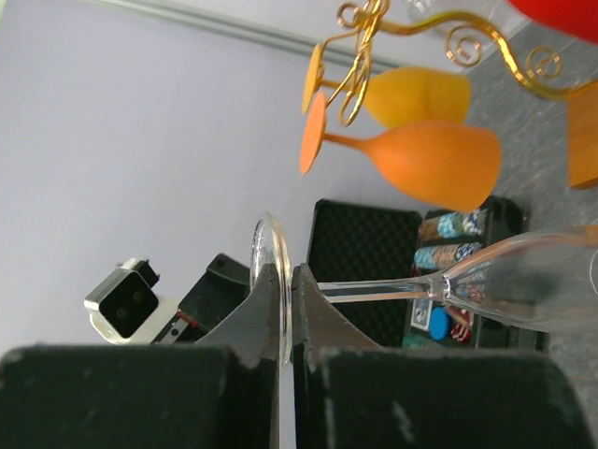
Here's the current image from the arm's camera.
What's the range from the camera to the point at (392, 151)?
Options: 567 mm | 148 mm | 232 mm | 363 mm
363 mm
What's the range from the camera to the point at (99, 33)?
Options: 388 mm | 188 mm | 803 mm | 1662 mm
803 mm
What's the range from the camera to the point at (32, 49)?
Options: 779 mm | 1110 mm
779 mm
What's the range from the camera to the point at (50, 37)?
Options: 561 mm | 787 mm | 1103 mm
787 mm
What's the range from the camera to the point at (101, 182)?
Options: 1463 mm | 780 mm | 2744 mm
780 mm
